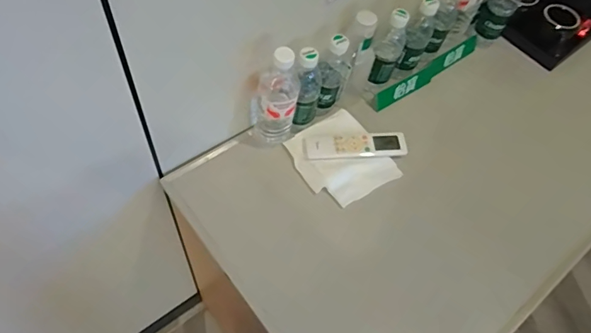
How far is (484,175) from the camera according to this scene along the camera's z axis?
3.132ft

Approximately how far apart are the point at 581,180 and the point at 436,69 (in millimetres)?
356

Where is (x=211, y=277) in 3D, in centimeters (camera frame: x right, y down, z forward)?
(-25.7, 34.0, 134.2)

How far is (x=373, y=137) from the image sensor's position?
823 millimetres

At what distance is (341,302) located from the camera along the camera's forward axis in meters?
0.971

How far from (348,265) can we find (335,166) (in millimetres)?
309

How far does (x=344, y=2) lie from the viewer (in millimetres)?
738

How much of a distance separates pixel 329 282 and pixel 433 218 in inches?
10.75

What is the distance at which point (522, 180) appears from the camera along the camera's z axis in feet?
2.976

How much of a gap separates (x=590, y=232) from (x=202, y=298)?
1023 millimetres

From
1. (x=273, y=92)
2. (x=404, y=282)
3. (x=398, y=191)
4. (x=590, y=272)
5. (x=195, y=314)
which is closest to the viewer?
(x=273, y=92)

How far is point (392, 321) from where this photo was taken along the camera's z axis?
90.9cm

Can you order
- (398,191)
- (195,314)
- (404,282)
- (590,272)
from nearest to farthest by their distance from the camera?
(404,282) → (398,191) → (195,314) → (590,272)

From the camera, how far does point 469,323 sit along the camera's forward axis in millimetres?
823

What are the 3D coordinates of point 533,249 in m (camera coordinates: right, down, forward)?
(0.447, 0.156, 0.824)

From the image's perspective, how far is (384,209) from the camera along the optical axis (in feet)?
3.319

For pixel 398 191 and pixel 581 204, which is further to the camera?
pixel 398 191

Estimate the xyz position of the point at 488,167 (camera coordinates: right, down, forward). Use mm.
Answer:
(421, 2, 956)

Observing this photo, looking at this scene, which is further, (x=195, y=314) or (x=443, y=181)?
(x=195, y=314)

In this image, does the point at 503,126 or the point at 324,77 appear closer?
the point at 324,77

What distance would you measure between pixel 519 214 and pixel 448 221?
141 millimetres

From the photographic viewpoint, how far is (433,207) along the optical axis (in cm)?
98.7

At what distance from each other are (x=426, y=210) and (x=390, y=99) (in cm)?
28.0
